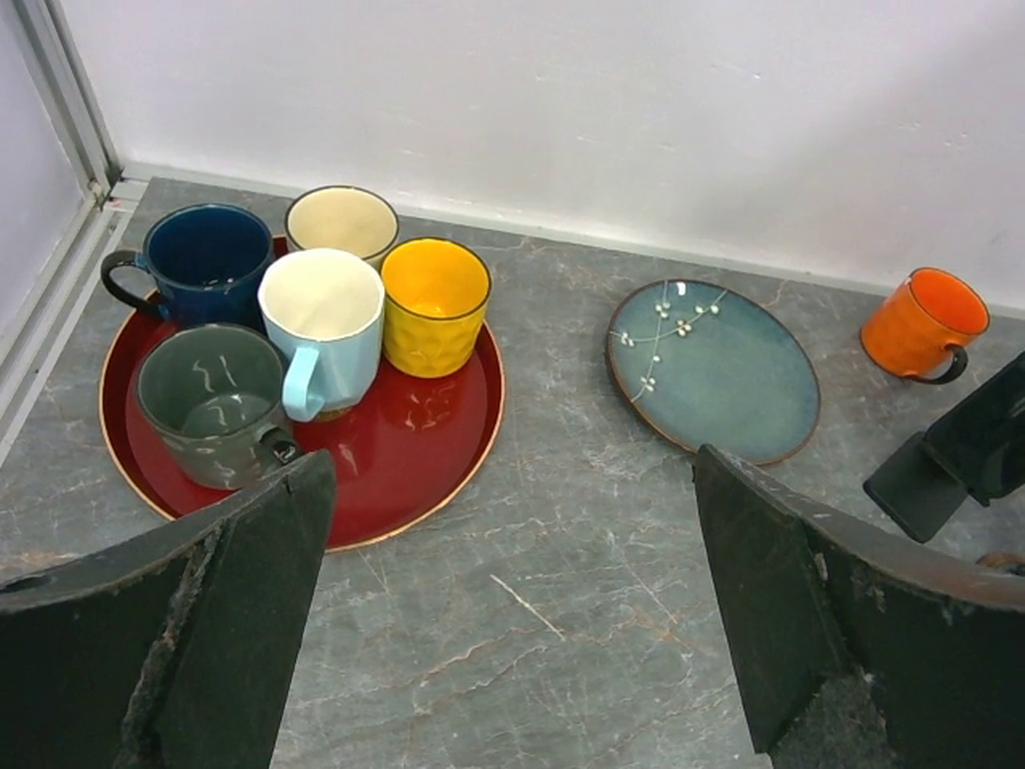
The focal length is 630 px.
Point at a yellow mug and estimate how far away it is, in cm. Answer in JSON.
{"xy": [436, 279], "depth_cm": 53.1}
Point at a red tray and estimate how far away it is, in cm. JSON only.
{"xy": [414, 441], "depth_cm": 50.2}
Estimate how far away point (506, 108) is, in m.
0.594
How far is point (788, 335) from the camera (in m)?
0.630
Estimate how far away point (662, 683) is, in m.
0.440
